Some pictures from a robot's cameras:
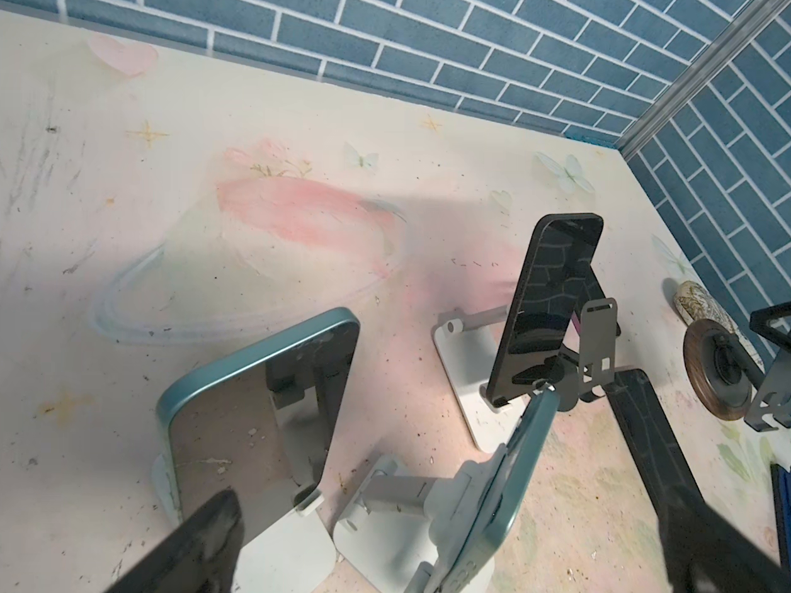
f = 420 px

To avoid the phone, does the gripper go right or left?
left
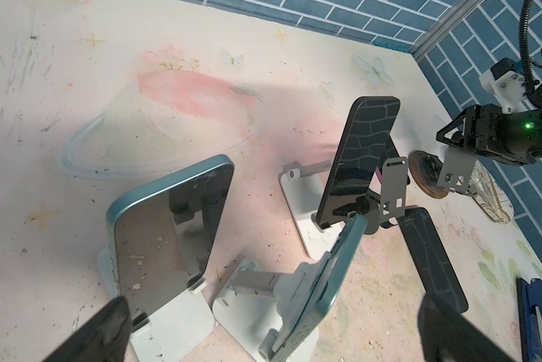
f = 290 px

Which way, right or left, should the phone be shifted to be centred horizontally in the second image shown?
left
